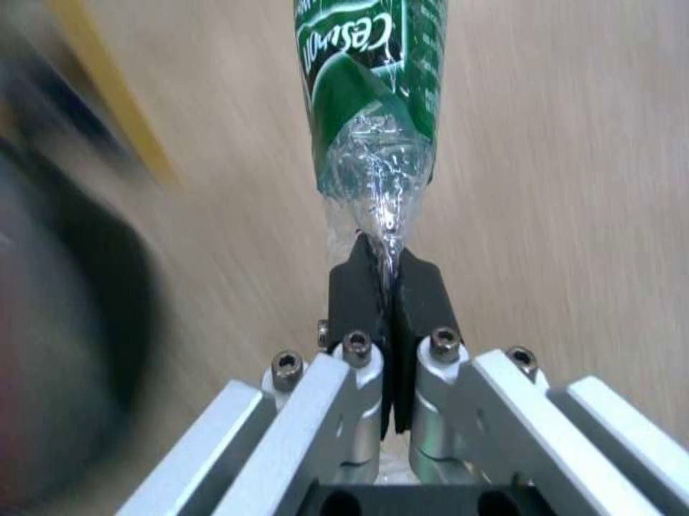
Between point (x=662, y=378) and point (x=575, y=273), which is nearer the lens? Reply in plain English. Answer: Point (x=662, y=378).
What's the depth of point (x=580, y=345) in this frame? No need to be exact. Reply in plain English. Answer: 333 mm, roughly.
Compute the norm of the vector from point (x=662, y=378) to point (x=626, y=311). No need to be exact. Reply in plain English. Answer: Around 52 mm.
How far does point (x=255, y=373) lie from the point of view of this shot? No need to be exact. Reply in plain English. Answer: Looks like 355 mm.
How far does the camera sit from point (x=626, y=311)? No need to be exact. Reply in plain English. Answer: Maybe 342 mm.
